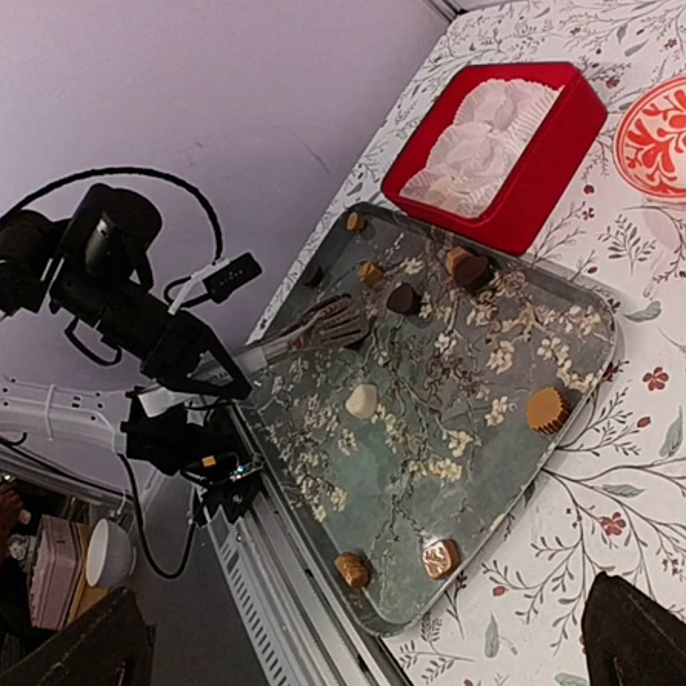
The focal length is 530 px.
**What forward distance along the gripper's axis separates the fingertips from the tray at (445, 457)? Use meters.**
~0.264 m.

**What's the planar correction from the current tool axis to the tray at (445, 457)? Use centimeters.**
6.5 cm right / 15.7 cm down.

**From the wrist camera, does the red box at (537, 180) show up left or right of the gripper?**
Right.

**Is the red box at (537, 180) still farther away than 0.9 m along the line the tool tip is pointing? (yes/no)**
No.

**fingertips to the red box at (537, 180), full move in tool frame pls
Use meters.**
0.146 m right / 0.044 m up / 0.362 m forward.

